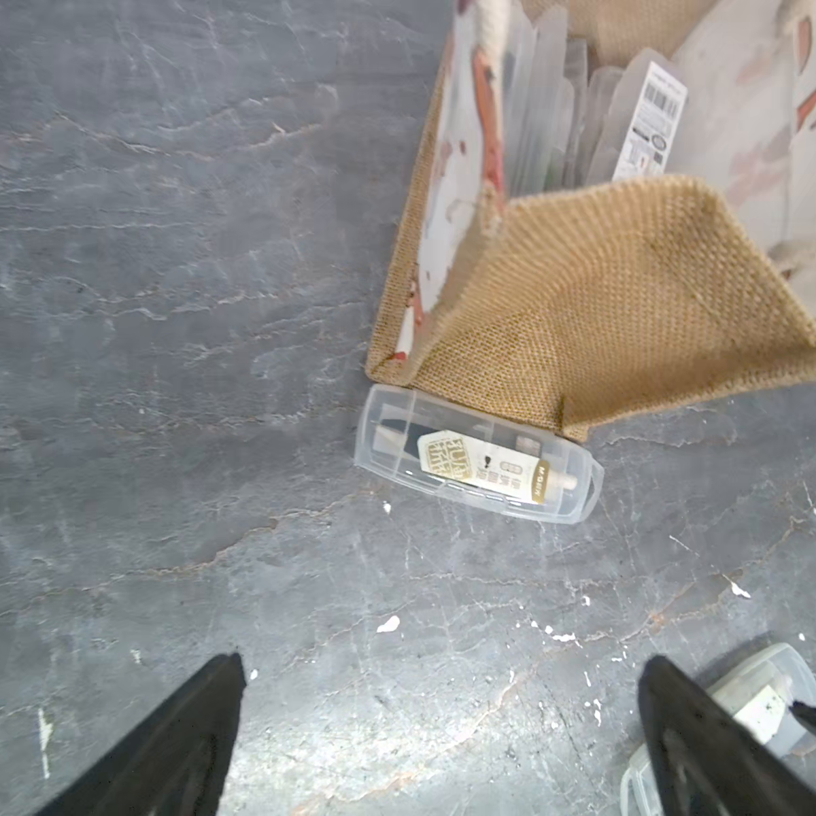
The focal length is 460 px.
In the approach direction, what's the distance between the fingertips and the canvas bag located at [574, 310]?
133 mm in the pointing direction.

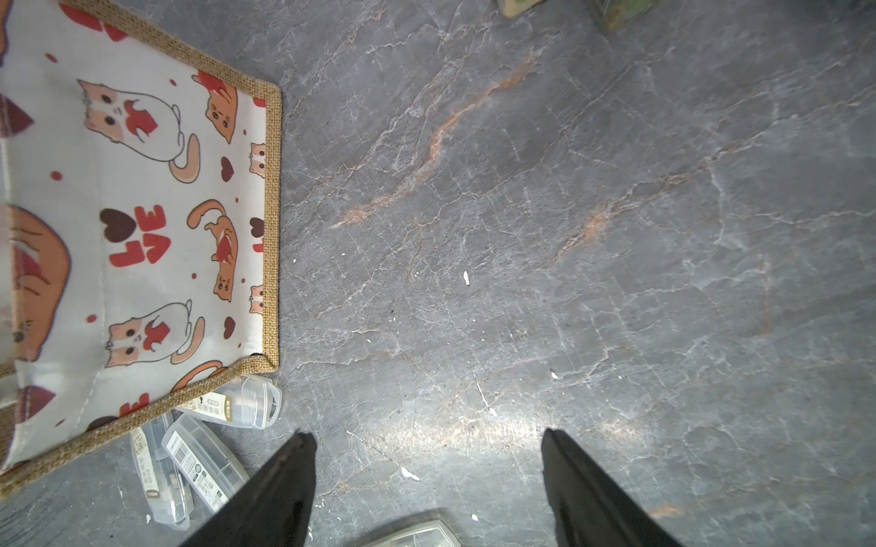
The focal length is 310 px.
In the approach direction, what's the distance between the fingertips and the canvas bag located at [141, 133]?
108 mm in the pointing direction.

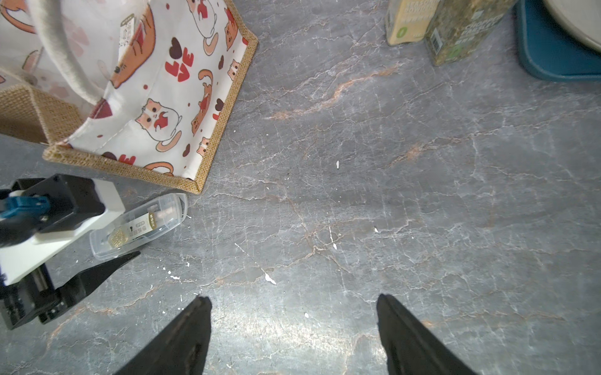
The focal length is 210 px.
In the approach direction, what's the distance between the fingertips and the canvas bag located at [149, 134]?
126 mm in the pointing direction.

